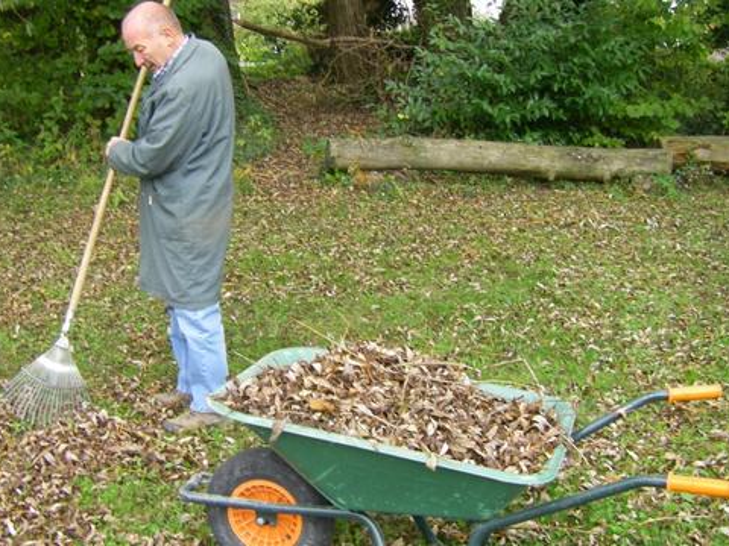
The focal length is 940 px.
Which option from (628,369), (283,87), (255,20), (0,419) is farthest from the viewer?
(255,20)

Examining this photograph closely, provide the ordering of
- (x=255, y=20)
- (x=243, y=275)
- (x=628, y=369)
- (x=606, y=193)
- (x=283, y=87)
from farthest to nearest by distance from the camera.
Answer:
1. (x=255, y=20)
2. (x=283, y=87)
3. (x=606, y=193)
4. (x=243, y=275)
5. (x=628, y=369)

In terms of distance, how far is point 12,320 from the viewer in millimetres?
5848

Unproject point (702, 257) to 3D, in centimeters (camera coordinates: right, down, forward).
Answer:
(265, -12, 743)

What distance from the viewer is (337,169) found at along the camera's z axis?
358 inches

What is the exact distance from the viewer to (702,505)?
13.6 feet

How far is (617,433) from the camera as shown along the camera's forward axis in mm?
4737

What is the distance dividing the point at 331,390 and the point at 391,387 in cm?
23

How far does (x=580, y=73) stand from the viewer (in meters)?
9.52

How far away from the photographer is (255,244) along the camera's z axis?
7.42 meters

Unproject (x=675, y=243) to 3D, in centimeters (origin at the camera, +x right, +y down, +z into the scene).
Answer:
(254, -24, 775)

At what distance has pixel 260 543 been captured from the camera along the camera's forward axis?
11.7 feet

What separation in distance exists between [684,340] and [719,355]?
27 centimetres

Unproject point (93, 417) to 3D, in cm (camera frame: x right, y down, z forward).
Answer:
(-133, 71, 458)

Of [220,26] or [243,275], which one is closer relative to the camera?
[243,275]

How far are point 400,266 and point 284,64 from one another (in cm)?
693

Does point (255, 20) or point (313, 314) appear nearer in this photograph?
point (313, 314)

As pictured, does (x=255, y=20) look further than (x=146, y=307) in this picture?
Yes

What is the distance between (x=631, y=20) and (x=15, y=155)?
6420 mm

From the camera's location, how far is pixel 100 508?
395 cm

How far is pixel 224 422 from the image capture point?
463cm

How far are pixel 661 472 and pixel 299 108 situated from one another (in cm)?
811

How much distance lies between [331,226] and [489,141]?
242 cm
